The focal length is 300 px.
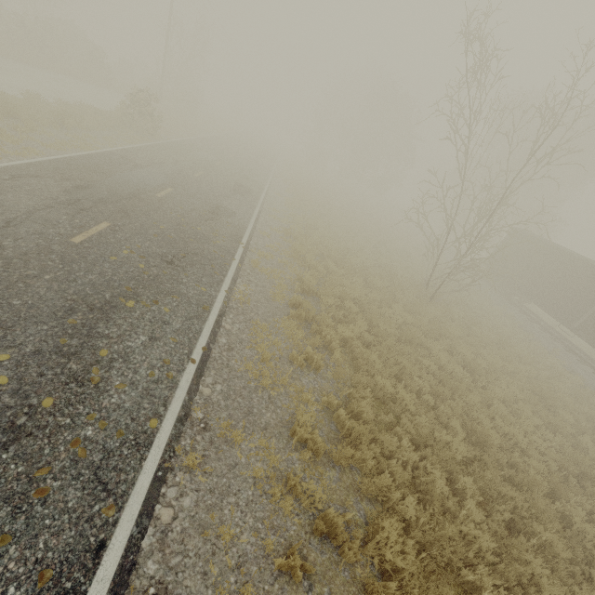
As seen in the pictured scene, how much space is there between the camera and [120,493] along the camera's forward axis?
3666 millimetres

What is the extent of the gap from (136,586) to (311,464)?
2834mm

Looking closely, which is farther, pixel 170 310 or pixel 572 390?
pixel 572 390

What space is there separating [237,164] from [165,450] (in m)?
23.2

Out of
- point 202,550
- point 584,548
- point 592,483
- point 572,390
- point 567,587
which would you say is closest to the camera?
point 202,550

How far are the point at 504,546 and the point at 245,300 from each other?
784 centimetres

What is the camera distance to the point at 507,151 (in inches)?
1252

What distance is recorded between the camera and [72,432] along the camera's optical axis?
393 cm

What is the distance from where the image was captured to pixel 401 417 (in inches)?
278

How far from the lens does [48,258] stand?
6246 mm

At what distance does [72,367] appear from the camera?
4.61 meters

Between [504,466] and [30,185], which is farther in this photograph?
[30,185]

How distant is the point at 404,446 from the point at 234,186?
52.7ft

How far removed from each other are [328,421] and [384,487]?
1.60 m

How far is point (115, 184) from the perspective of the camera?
422 inches

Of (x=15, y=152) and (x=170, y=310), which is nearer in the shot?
(x=170, y=310)

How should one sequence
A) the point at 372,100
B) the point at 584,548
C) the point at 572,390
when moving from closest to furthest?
1. the point at 584,548
2. the point at 572,390
3. the point at 372,100

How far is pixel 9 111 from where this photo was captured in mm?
12375

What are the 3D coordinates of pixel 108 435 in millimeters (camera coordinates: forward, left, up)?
(4098, 2606, -1902)

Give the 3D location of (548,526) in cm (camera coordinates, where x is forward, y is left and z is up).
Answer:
(571, -481, -440)

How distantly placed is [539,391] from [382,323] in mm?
7085

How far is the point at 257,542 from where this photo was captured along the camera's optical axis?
13.1 feet
